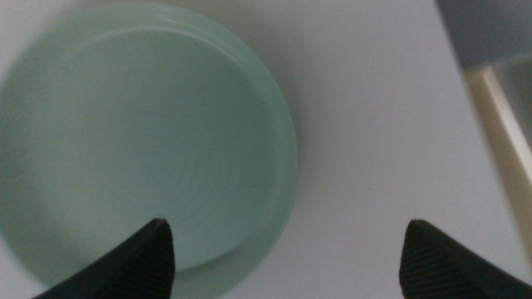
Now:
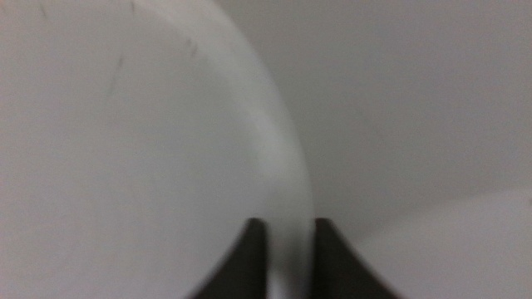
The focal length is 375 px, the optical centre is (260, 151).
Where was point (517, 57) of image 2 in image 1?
out of view
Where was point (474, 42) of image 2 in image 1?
out of view
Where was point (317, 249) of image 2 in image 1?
on the gripper
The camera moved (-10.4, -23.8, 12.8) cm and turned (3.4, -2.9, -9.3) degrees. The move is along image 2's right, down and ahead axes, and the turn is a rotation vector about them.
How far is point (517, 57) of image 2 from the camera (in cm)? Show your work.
In image 1: out of view, so can't triangulate
Estimated depth ≈ 12.6 cm
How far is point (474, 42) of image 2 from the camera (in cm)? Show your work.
In image 1: out of view, so can't triangulate
Estimated depth ≈ 12.6 cm
